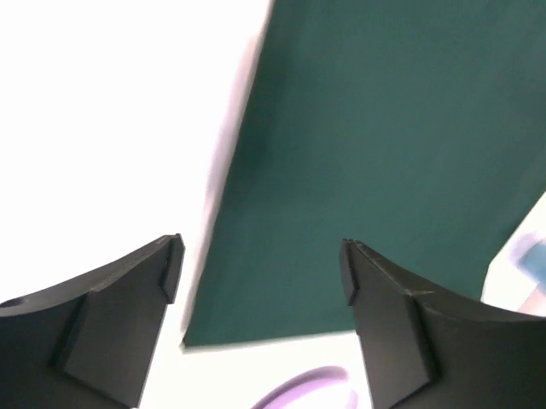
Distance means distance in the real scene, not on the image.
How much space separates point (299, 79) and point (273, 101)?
0.075 ft

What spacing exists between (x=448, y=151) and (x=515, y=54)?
101 mm

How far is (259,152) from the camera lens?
0.23m

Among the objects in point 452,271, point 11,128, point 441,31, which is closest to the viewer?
point 11,128

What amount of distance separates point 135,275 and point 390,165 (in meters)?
0.25

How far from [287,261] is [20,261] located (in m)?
0.19

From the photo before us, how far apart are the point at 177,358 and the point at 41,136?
0.22 m

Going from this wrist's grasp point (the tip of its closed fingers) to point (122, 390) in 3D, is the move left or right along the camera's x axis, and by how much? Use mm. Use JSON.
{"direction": "left", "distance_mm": 39}

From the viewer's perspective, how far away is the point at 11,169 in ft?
0.56

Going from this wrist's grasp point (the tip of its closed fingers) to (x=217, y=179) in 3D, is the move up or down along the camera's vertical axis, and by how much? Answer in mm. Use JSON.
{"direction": "up", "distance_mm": 36}

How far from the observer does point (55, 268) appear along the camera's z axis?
8.24 inches

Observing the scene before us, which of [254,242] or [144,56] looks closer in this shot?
[144,56]

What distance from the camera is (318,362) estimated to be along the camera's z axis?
426 mm

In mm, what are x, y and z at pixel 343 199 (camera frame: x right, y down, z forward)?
(61, -7, 293)

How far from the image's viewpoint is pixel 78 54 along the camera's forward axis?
0.16 m

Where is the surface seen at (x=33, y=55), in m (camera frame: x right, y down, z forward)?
(-0.111, -0.071, 0.154)

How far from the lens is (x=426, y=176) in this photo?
0.33m

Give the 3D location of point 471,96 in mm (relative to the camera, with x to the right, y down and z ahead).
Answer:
(182, -102, 304)

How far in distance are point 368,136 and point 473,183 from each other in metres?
0.19

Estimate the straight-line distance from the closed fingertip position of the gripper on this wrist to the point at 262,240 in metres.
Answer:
0.12

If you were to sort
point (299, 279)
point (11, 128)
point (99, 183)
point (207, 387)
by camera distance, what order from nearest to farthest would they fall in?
point (11, 128), point (99, 183), point (299, 279), point (207, 387)

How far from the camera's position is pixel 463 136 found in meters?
0.33

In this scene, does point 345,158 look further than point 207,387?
No

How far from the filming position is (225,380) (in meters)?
0.35

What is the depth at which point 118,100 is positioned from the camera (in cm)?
17.9

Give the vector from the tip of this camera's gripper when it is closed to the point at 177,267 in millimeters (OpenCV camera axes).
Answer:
(-38, 12, 7)

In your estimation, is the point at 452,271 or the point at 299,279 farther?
the point at 452,271
